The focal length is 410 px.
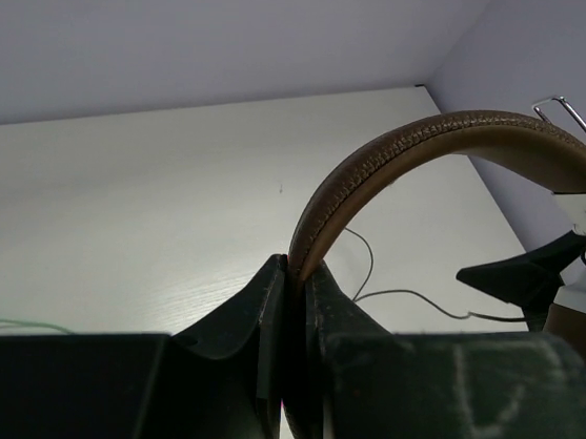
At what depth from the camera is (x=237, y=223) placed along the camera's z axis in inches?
25.12

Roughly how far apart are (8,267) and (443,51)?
862 millimetres

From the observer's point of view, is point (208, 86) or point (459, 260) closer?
point (208, 86)

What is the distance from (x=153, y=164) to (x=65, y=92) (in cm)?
14.9

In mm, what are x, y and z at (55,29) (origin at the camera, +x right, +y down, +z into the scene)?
(-283, -227, 501)

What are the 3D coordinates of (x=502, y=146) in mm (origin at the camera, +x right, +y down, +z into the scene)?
(72, -25, 137)

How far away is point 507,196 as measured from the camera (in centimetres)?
82.8

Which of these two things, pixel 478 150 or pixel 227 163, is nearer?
pixel 478 150

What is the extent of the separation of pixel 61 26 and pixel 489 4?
2.410ft

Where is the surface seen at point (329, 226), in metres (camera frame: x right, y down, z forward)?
(0.012, 0.002, 0.127)

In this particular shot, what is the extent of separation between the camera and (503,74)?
30.68 inches

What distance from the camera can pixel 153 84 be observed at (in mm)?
637

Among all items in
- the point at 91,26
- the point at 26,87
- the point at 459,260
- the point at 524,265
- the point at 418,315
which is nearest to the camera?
the point at 524,265

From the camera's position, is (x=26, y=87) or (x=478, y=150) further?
(x=26, y=87)

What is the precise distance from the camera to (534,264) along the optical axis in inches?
14.22

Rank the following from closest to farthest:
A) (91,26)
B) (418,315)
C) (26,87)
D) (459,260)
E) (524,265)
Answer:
(524,265)
(91,26)
(26,87)
(418,315)
(459,260)

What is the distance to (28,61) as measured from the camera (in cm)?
52.5

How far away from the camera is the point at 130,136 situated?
0.649 metres

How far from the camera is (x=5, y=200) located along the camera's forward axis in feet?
1.805

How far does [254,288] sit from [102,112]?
0.636m

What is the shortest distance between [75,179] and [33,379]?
2.069 feet

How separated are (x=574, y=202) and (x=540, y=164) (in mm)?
26

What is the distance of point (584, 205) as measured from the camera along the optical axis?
5.96 inches
